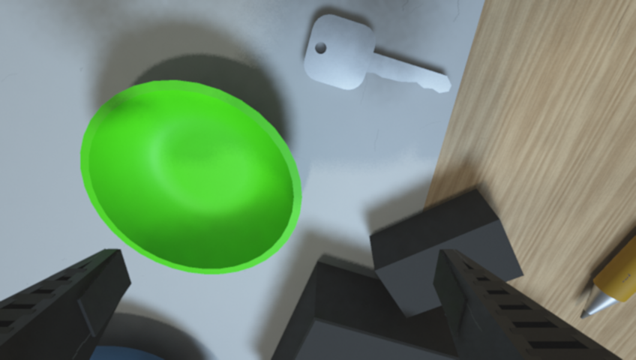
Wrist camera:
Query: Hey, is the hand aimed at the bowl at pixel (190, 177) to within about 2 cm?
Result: Nope
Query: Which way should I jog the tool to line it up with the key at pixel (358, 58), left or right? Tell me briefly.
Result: The answer is right.
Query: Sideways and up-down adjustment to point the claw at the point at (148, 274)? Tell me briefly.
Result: The move is 7.8 cm to the left and 6.2 cm down.
